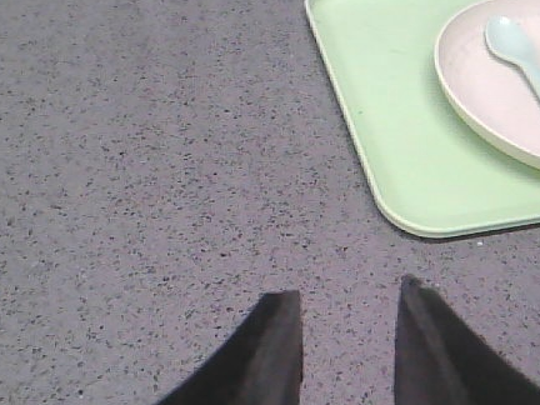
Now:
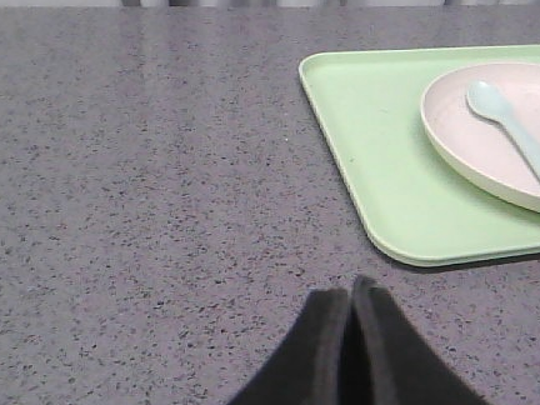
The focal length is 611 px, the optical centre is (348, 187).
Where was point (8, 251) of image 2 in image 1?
[9, 222]
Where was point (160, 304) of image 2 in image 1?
[166, 280]
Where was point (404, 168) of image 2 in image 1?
[415, 121]
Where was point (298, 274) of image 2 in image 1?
[304, 245]
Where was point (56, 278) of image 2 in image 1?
[60, 252]
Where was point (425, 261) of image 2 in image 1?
[435, 233]
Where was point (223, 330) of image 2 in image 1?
[228, 309]
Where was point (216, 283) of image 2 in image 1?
[222, 256]
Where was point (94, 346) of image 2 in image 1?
[101, 327]
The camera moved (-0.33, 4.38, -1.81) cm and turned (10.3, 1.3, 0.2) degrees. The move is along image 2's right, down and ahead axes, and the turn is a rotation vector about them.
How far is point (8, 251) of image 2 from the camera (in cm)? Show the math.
In image 1: (9, 222)
Lens distortion: small
Corrected for the turn = (9, 222) rotated by (-10.3, -1.3, -0.2) degrees = (-19, 337)
Disparity in y = 337 − 251 = 86 px
Pixels from centre = 337 − 187 = 150 px
Depth = (focal length × move down − pixels from centre × move ahead) / disparity = (611 × 4.38 − 150 × (-1.81)) / 86 = (2676.18 − (-271.5)) / 86 = 2947.68 / 86 = 34.3 cm
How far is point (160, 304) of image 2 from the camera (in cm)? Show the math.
In image 1: (166, 280)
Lens distortion: small
Corrected for the turn = (166, 280) rotated by (-10.3, -1.3, -0.2) degrees = (143, 399)
Disparity in y = 399 − 304 = 95 px
Pixels from centre = 399 − 187 = 212 px
Depth = (focal length × move down − pixels from centre × move ahead) / disparity = (611 × 4.38 − 212 × (-1.81)) / 95 = (2676.18 − (-383.72)) / 95 = 3059.9 / 95 = 32.2 cm
